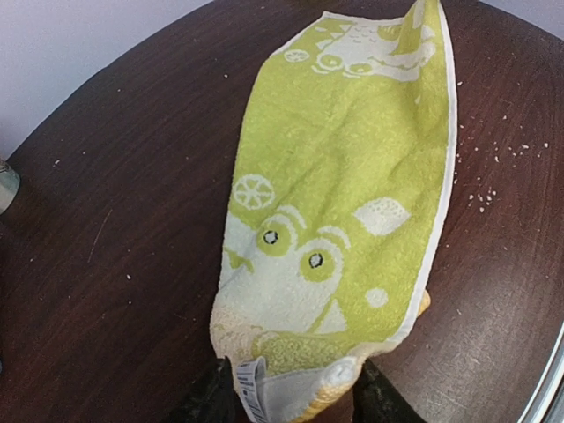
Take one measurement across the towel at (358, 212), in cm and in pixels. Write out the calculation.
Physical size ≈ 15.6 cm
Opposite edges: (231, 191), (442, 227)
Apparent size = √((442 - 231)² + (227 - 191)²) = 214 px
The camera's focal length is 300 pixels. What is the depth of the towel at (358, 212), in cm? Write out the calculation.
Distance from the camera = focal length · physical size / apparent size = 300 · 15.6 / 214 = 21.9 cm
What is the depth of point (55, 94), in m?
0.38
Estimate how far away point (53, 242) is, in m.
0.24
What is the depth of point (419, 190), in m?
0.20
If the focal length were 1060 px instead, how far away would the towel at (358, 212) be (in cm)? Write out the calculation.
Distance from the camera = focal length · physical size / apparent size = 1060 · 15.6 / 214 = 77.3 cm
